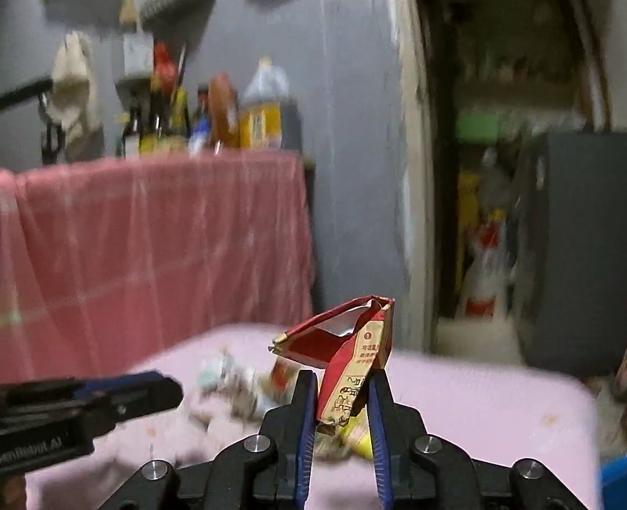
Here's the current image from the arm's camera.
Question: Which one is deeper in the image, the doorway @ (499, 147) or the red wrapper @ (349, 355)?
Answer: The doorway is further.

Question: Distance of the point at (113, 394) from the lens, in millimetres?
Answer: Maybe 135 millimetres.

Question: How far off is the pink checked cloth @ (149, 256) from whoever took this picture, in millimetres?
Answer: It's about 388 millimetres away.

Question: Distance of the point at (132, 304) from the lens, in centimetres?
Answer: About 37 centimetres.

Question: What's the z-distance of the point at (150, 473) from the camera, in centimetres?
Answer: Roughly 6 centimetres from the viewpoint.

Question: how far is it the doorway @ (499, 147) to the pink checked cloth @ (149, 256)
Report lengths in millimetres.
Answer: Looks like 1565 millimetres.

